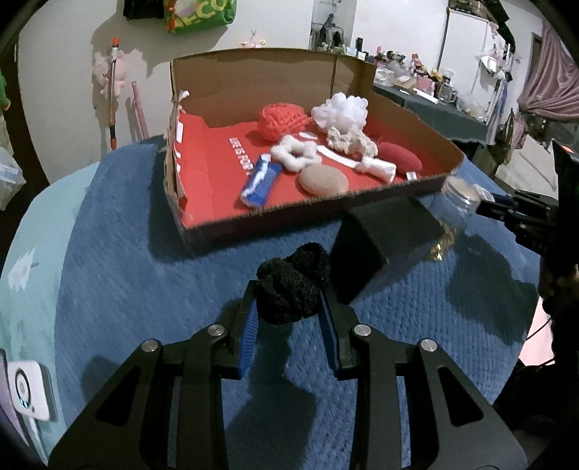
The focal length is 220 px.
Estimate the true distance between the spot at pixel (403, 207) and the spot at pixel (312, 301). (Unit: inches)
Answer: 3.5 inches
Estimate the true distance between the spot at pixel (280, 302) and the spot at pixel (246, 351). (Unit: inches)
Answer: 1.2 inches
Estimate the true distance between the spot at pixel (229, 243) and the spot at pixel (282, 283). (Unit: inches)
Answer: 3.8 inches
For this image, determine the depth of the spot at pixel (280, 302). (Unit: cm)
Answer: 10.0 centimeters
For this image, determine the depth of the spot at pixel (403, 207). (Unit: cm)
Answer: 13.7 centimeters
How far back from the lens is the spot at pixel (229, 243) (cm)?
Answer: 18.4 centimeters
